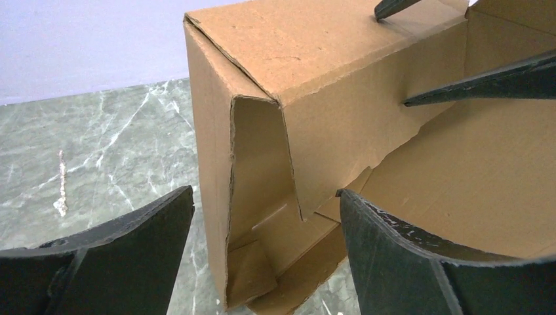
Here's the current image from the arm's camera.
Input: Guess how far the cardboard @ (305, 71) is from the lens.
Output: 11.7 cm
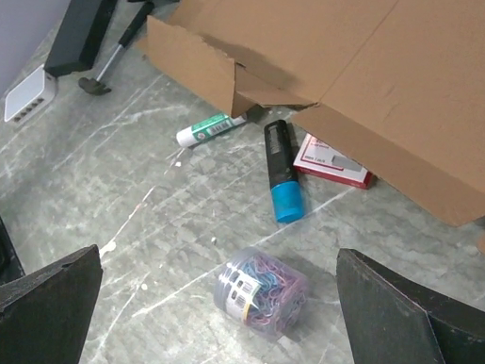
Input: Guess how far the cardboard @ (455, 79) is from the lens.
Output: 33.8 cm
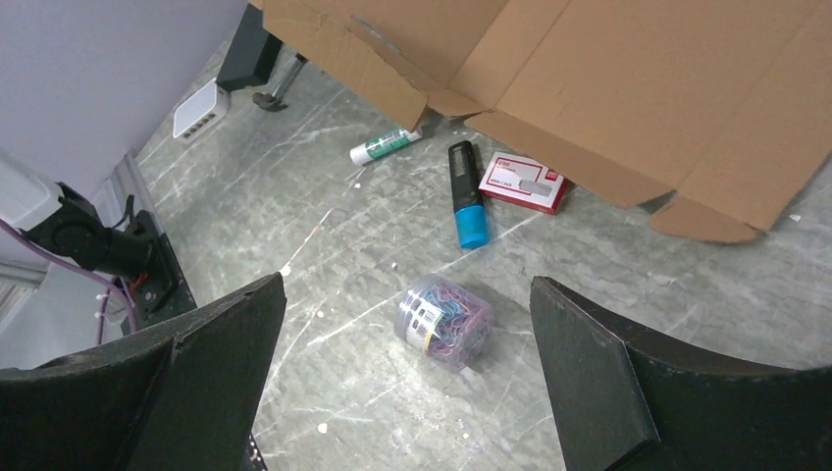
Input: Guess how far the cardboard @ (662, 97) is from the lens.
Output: 33.3 cm
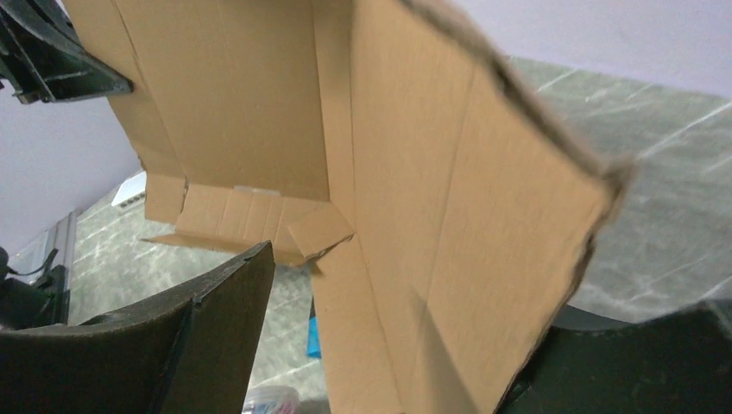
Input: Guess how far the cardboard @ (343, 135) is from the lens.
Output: 35.3 cm
